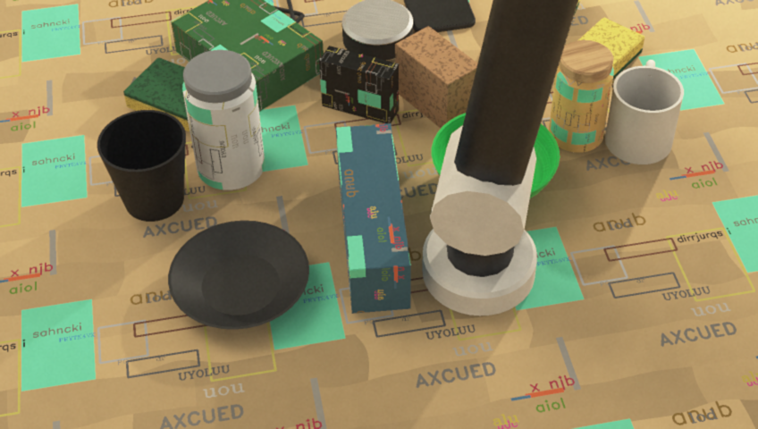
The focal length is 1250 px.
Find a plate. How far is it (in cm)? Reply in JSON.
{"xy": [239, 274], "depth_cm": 127.0}
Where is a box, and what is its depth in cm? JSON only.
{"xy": [359, 84], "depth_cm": 139.1}
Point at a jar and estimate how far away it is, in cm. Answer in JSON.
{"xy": [223, 119], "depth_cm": 127.0}
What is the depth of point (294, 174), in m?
1.37
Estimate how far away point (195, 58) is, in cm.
128.3
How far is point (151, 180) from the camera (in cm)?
126.6
